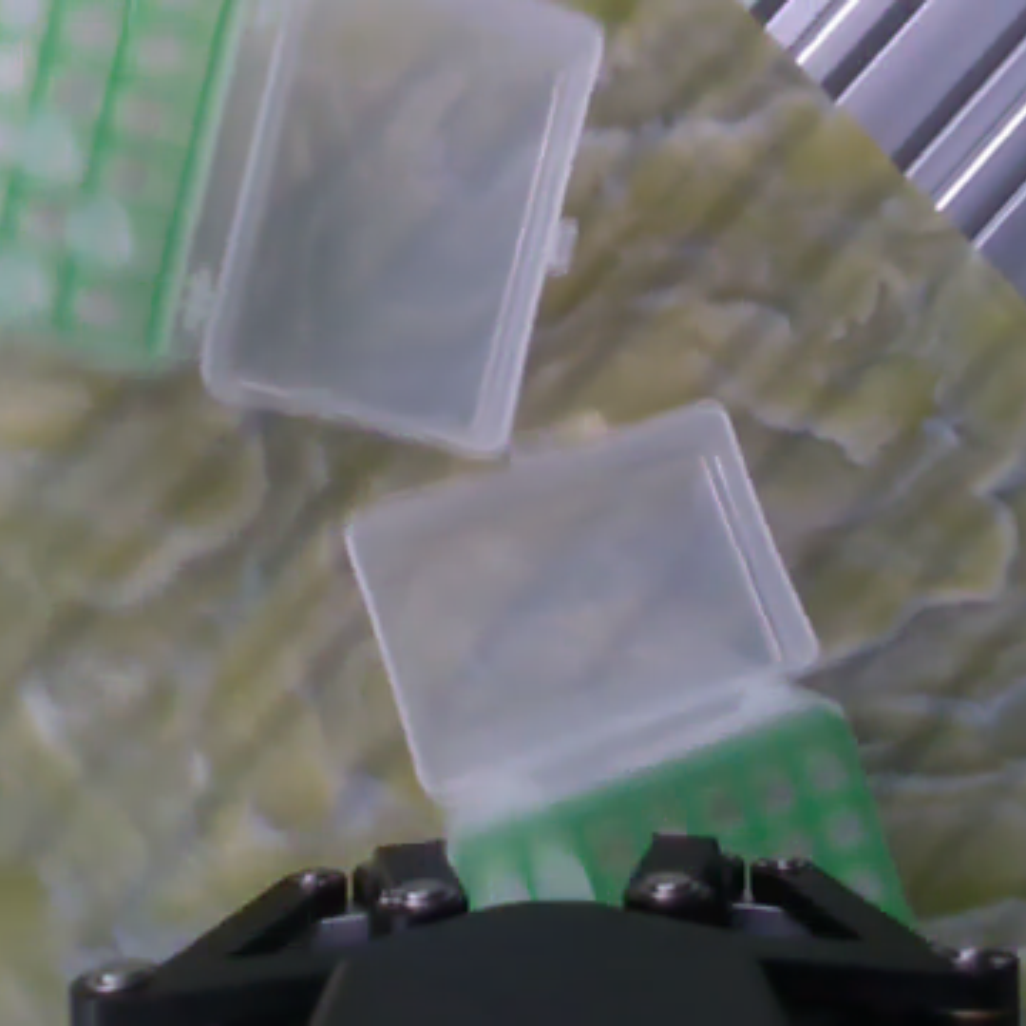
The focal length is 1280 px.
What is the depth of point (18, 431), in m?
0.47
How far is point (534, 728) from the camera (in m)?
0.50
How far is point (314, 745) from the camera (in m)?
0.49
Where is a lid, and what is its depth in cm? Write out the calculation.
Location: (577, 588)
Endpoints: (387, 664), (774, 545)
Apparent span = √((774 - 387)² + (664 - 545)²) = 405 px
Real span ≈ 16.0 cm
Depth = focal length × real span / apparent span = 1280 × 16.0 / 405 = 50.6 cm
